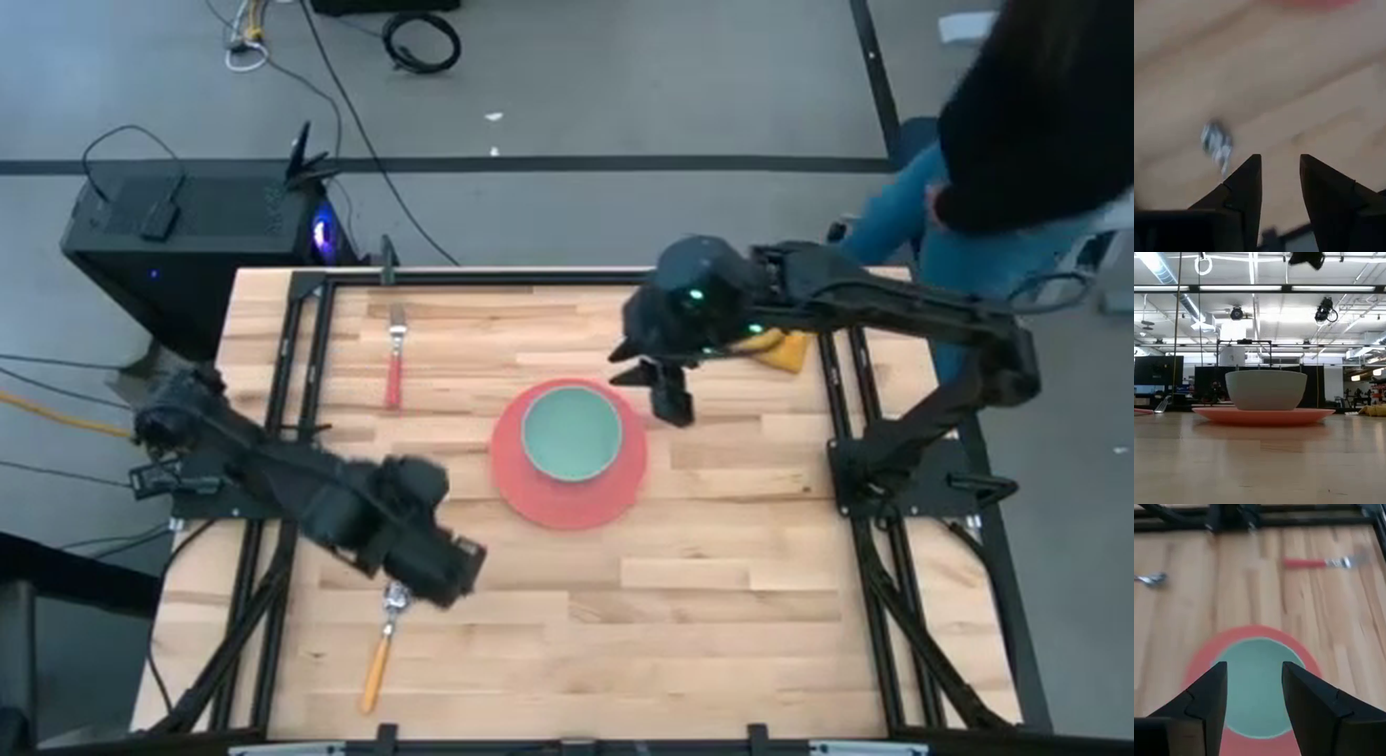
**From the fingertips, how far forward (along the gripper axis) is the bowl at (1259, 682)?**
23.9 cm

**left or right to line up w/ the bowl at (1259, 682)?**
right

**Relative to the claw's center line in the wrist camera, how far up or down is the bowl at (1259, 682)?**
down by 16.2 cm

